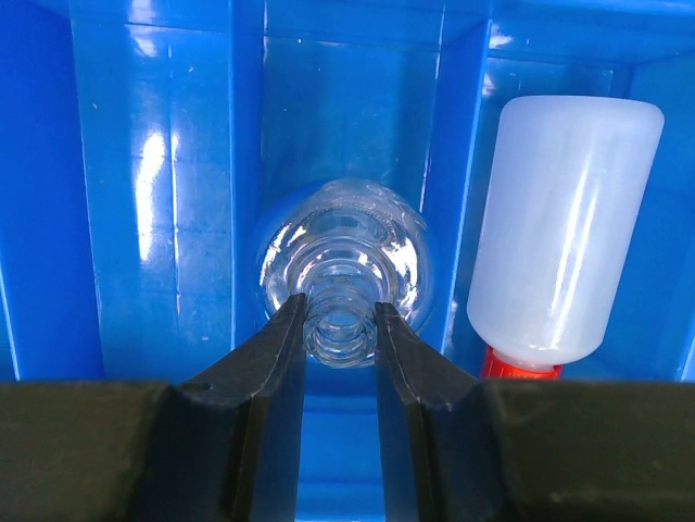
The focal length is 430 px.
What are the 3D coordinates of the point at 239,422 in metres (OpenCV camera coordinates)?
(-0.014, 0.020, 0.052)

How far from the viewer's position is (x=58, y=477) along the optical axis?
0.095 ft

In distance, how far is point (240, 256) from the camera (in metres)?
0.203

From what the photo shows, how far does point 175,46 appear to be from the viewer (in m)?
0.185

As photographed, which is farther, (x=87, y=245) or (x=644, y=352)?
(x=87, y=245)

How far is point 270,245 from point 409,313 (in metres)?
0.058

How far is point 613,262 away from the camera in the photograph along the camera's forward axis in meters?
0.166

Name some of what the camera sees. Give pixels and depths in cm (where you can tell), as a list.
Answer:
- white squeeze bottle (559, 250): 16.7 cm
- clear glass flask (342, 256)

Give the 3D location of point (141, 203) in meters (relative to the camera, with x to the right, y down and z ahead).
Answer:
(-0.100, -0.027, 0.204)

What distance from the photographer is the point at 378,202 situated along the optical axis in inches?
6.16

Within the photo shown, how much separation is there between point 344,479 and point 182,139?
0.169m

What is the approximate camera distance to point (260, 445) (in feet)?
0.207

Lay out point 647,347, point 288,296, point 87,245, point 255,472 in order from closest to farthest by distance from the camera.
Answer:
point 255,472
point 288,296
point 647,347
point 87,245

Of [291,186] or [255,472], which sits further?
[291,186]

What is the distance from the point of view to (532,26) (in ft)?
0.475

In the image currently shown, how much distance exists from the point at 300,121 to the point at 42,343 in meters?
0.145

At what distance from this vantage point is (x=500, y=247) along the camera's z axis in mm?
180

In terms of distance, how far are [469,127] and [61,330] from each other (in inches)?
7.60
